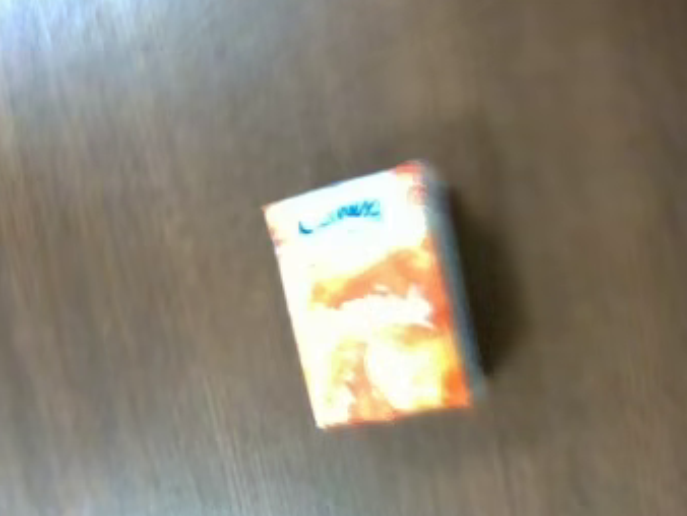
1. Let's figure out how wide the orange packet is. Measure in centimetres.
approx. 5.3 centimetres
